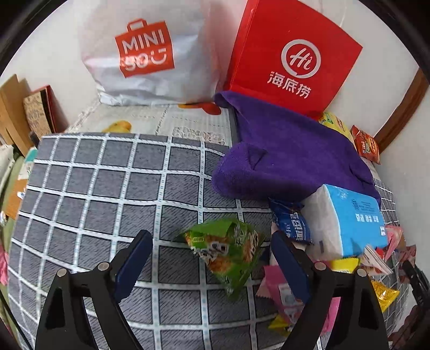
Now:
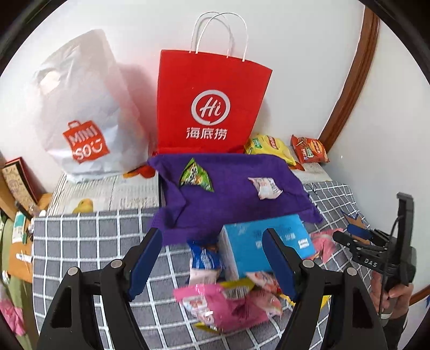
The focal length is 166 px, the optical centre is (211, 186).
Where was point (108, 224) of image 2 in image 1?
[151, 151]
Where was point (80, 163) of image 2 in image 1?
[127, 77]
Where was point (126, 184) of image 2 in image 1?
[183, 114]
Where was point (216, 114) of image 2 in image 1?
[305, 67]
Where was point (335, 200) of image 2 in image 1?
[386, 202]
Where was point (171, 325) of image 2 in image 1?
[228, 325]
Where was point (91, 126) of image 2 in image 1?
[160, 31]
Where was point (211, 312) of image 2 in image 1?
hidden
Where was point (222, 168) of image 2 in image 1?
[296, 129]
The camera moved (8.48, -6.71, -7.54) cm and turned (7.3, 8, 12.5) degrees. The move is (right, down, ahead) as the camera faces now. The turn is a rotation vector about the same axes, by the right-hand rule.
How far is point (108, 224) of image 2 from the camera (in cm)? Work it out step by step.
Same point in image 1: (151, 151)
Lens distortion: too large to triangulate
Estimated depth ≈ 25.2 cm
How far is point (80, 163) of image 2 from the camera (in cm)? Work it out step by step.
Same point in image 1: (127, 77)
Lens distortion: too large to triangulate
Estimated depth ≈ 27.3 cm
